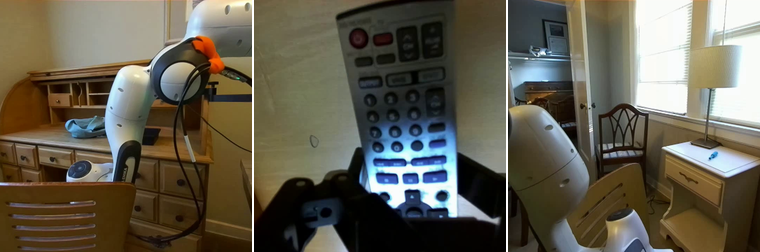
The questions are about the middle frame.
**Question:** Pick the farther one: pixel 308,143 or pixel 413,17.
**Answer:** Pixel 308,143

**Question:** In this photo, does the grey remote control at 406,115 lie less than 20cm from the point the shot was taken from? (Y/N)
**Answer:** Y

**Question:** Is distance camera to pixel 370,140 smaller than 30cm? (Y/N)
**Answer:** Y

